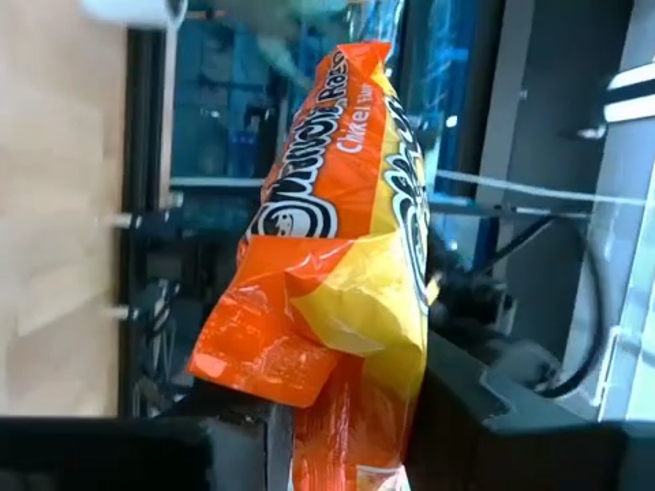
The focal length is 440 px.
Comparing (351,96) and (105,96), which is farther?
(105,96)

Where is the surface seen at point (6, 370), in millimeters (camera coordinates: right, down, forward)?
(-235, 91, 304)

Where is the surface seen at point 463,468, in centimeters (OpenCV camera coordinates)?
(1.9, 3.2, 6.4)

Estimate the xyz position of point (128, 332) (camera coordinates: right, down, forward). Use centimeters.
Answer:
(-24.0, 10.4, 51.5)

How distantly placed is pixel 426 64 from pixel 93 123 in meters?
3.10

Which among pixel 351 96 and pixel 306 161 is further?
pixel 351 96

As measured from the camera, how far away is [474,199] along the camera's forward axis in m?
3.36

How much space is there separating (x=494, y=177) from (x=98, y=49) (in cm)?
321.8

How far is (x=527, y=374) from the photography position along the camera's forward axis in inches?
12.35

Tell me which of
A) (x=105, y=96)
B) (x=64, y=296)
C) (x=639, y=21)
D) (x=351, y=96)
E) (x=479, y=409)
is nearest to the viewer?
(x=479, y=409)

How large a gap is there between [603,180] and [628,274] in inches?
27.67

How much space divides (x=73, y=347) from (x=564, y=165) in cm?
356.6

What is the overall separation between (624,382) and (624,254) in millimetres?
859

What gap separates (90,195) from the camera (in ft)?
1.38

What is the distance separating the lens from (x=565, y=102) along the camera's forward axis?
322.3cm

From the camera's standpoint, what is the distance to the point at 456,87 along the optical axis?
317.8 cm

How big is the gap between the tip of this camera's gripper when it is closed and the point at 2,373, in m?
0.31

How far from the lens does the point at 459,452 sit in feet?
0.21

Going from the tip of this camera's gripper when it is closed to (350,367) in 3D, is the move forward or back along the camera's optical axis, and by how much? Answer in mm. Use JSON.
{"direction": "back", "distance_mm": 34}

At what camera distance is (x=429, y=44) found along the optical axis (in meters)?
3.12

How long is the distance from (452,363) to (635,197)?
3602 millimetres

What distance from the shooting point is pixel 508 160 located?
3263mm

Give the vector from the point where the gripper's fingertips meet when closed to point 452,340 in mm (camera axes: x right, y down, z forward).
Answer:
(87, 48, 213)

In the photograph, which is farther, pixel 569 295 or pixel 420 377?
pixel 569 295

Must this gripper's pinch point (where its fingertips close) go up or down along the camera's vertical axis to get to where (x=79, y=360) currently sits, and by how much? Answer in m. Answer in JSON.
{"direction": "down", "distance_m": 0.094}

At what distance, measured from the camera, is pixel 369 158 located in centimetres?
9.5

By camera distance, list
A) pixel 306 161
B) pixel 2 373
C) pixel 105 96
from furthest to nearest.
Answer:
pixel 105 96 → pixel 2 373 → pixel 306 161
